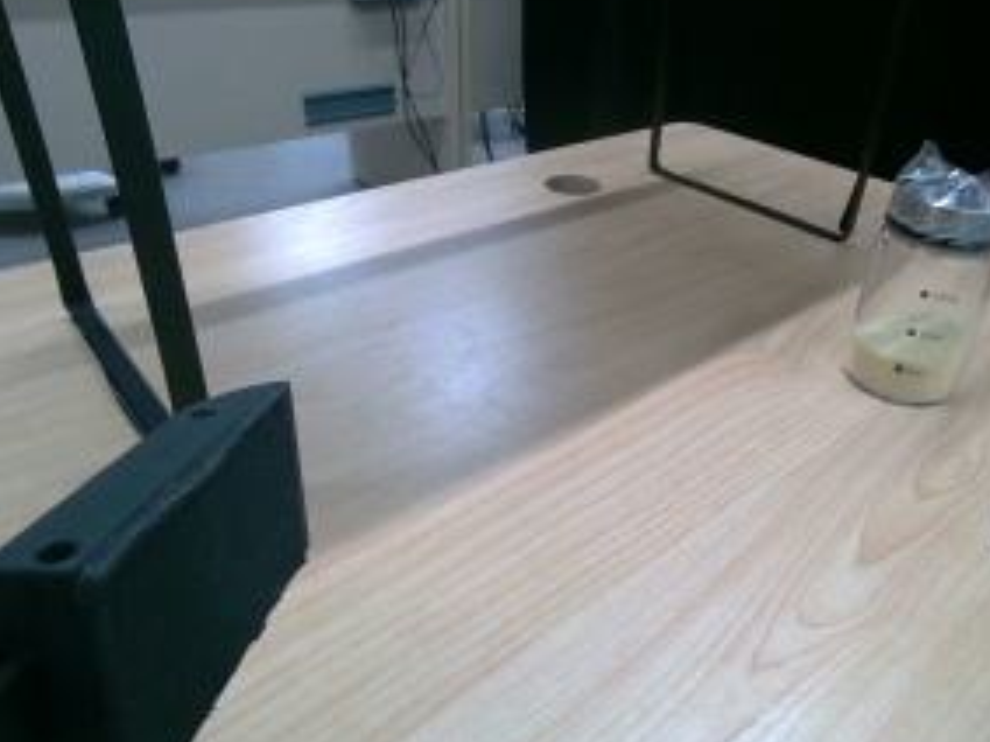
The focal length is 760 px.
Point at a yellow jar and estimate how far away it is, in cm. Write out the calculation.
Position in the image: (932, 274)
Endpoints: (885, 396), (967, 173)
Apparent span = sqrt((967 - 885)^2 + (396 - 173)^2) = 238 px
Actual span ≈ 13.7 cm
Depth = focal length * actual span / apparent span = 760 * 13.7 / 238 = 43.7 cm
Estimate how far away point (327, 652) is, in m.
0.292
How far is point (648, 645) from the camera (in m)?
0.304
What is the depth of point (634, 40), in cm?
156.6
